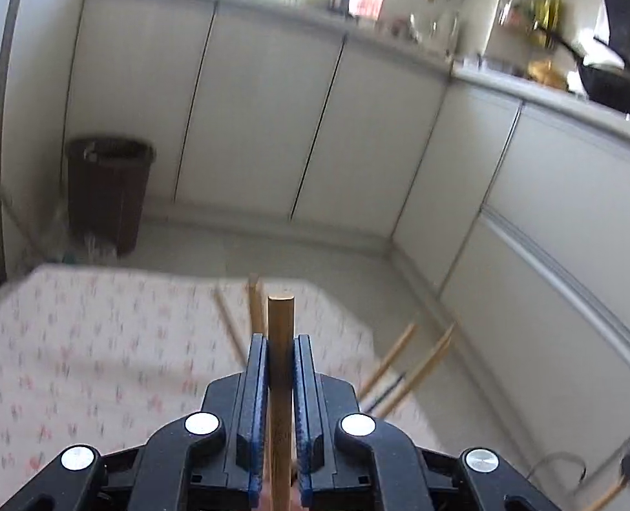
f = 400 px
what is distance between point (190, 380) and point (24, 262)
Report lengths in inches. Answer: ~27.3 in
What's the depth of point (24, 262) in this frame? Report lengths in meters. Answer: Its depth is about 0.799 m.
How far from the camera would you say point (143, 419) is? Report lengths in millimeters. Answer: I'd say 367 mm.
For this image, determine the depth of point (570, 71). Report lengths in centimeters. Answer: The camera is 124.0 cm from point (570, 71).
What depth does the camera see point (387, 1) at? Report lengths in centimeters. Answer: About 151.9 cm from the camera.
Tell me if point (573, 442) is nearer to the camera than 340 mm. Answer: nope
